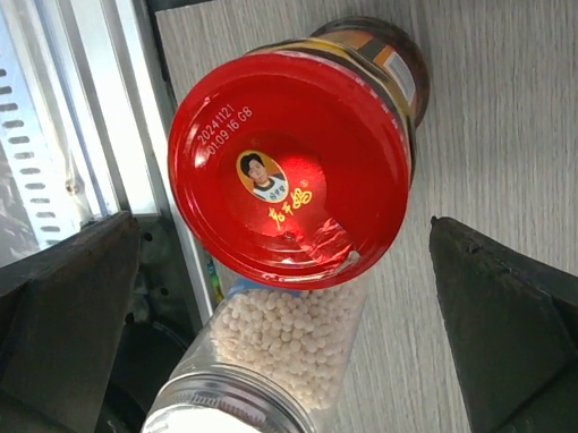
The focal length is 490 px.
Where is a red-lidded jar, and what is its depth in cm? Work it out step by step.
Location: (292, 139)
Opposite edges: (173, 122), (411, 170)
Apparent size = sqrt((411 - 173)^2 + (170 - 122)^2) = 243 px
Real size ≈ 6.2 cm
Distance = focal length * real size / apparent size = 490 * 6.2 / 243 = 12.5 cm
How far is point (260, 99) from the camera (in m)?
0.120
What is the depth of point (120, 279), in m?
0.134
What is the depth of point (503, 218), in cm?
24.8
